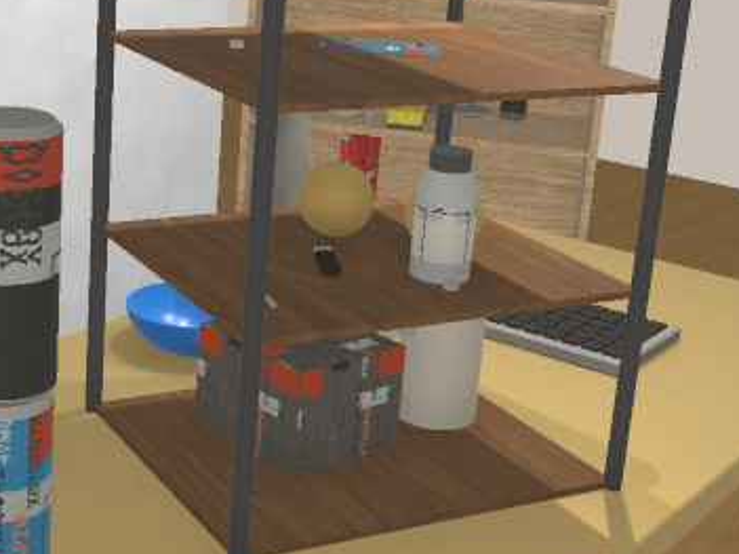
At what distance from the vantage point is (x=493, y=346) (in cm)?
136.8

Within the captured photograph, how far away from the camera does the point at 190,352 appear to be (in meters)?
1.253

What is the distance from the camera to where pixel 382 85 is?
0.942m

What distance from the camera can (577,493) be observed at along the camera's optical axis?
1.101m

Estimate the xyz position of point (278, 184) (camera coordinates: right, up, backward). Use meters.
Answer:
(-0.080, 0.082, -1.304)

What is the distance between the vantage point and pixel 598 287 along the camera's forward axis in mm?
1065

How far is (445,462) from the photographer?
111.5 centimetres

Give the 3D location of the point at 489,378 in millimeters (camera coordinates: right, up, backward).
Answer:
(102, -86, -1295)

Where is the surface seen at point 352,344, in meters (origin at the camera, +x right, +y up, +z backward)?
(-0.013, -0.049, -1.098)

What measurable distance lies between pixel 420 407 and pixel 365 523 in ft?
0.562

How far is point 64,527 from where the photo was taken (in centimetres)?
97.6

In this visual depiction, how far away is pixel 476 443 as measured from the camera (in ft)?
3.781

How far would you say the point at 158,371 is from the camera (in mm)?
1239
